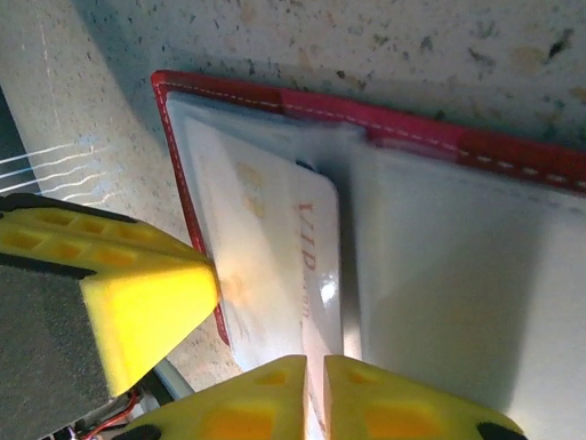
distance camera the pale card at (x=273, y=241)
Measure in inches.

about 3.8 in

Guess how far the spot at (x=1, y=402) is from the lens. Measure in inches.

about 4.5 in

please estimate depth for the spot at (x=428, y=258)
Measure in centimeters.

about 6.6 cm

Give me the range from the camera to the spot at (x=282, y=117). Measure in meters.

about 0.088 m

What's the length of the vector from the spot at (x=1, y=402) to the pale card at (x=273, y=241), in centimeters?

about 8.3 cm

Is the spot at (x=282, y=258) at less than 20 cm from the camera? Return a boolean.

true

